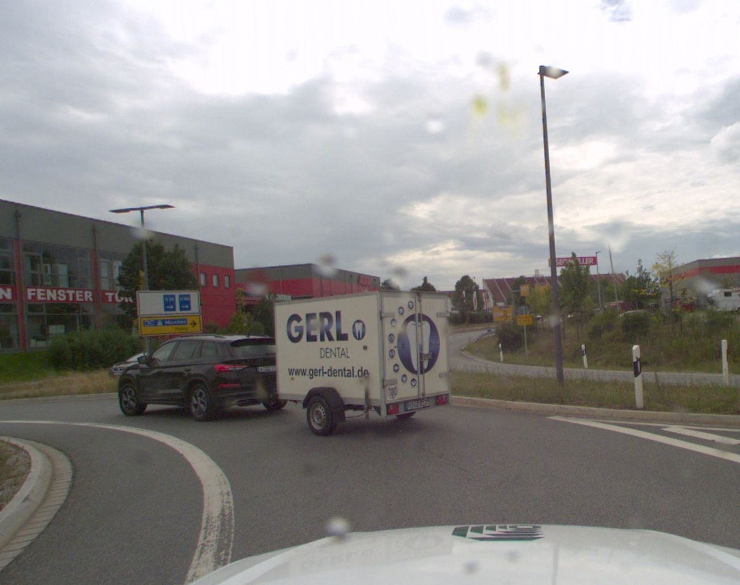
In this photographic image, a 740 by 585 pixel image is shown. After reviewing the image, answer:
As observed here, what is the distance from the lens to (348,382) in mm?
8318

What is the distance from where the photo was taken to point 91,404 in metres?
17.7

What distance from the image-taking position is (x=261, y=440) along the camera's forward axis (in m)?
8.47

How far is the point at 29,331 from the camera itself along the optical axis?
51.6 m

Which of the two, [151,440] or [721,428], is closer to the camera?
[721,428]

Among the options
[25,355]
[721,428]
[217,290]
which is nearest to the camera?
[721,428]

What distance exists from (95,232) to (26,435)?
151 ft

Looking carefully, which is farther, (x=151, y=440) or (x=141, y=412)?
(x=141, y=412)

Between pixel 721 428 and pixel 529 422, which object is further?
pixel 529 422

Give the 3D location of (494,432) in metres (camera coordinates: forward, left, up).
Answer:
(7.59, -1.83, -1.99)

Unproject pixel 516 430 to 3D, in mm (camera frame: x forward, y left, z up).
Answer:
(7364, -2090, -1928)

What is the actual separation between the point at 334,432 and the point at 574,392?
4.60 meters

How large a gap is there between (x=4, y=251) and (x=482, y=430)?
4672cm

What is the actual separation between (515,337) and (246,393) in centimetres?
3456

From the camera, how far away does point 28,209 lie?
47.8m

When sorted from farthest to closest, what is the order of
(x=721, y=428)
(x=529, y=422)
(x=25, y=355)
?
(x=25, y=355), (x=529, y=422), (x=721, y=428)

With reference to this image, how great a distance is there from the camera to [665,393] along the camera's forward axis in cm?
865

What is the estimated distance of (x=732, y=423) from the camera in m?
6.47

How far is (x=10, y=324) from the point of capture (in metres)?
46.5

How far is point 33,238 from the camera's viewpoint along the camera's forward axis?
47990 millimetres

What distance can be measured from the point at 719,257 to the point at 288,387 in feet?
239

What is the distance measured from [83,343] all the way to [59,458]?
35.1m

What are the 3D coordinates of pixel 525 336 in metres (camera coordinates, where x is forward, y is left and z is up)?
(41.28, -12.47, -3.45)
